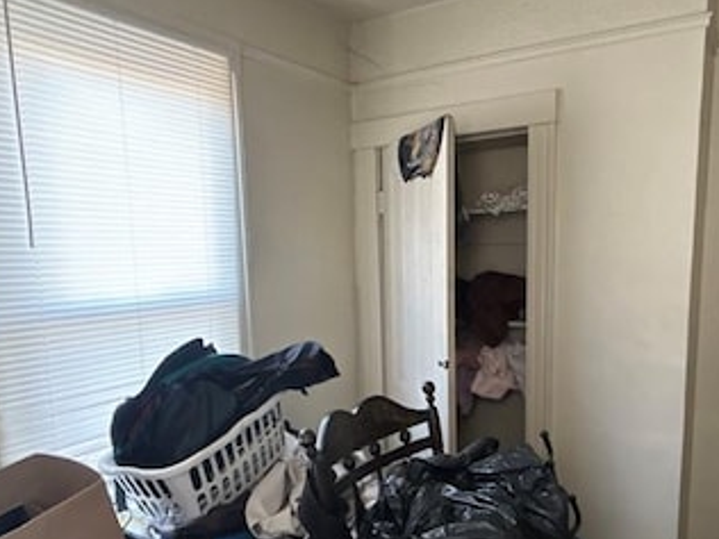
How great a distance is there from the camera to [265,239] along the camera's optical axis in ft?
7.98

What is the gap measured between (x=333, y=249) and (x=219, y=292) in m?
0.66

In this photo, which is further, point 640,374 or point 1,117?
point 640,374

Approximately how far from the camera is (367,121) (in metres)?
2.79

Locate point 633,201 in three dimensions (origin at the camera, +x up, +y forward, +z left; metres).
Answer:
(0.24, 2.10, -1.03)

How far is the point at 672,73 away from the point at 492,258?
1.16 metres

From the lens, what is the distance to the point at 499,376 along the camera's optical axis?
8.61 feet

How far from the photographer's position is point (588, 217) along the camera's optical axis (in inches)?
86.6

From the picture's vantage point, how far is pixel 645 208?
207 cm

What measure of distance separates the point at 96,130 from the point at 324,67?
3.72 feet

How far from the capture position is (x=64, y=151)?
183cm

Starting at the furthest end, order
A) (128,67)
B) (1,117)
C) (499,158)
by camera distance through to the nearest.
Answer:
1. (499,158)
2. (128,67)
3. (1,117)

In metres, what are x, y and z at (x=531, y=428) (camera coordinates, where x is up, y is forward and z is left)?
(-0.69, 2.35, -0.75)

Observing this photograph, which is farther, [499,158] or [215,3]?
[499,158]

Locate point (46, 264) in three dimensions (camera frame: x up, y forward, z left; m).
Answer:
(0.00, 1.77, 0.89)

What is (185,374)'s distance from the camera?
1749 millimetres

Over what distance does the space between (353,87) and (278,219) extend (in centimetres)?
80

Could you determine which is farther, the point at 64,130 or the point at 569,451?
the point at 569,451

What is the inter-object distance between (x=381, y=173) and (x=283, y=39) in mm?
687

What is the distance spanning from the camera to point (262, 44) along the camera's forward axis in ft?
7.98

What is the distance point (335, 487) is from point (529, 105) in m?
1.66

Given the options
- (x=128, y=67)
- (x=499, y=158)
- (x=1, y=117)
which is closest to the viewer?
(x=1, y=117)

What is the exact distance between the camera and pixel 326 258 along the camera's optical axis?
8.84 ft
